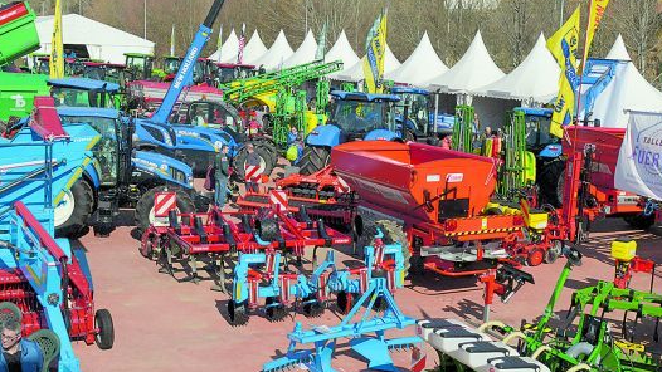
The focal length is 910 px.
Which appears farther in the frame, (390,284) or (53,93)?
(53,93)

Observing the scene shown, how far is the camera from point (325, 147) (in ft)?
68.1

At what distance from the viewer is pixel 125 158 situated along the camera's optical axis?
52.0 feet

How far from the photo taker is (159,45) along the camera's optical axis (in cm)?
7220

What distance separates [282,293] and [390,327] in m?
1.54

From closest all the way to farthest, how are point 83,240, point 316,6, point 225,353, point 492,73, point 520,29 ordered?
1. point 225,353
2. point 83,240
3. point 492,73
4. point 520,29
5. point 316,6

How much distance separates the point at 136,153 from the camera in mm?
15977

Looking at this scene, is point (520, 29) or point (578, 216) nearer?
point (578, 216)

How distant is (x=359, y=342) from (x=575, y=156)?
6.72m

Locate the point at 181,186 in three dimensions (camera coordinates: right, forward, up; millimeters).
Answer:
(-2567, 15869, -16)

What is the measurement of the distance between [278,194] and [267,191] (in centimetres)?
20

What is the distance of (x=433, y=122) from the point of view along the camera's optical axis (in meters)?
24.7

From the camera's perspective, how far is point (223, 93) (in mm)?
27516

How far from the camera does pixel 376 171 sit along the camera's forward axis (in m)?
13.8

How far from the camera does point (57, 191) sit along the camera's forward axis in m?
11.2

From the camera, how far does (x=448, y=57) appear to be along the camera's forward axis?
45736 mm

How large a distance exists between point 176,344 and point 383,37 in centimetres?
1878

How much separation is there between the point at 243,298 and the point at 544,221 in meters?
5.25

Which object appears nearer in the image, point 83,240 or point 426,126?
point 83,240

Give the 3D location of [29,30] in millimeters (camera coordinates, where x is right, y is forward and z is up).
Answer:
(-8370, 25947, 4316)

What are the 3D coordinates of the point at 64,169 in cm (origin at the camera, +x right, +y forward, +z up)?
(-319, 1113, 20)

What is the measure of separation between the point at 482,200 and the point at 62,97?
42.2 ft

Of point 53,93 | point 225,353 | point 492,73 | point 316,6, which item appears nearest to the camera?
point 225,353
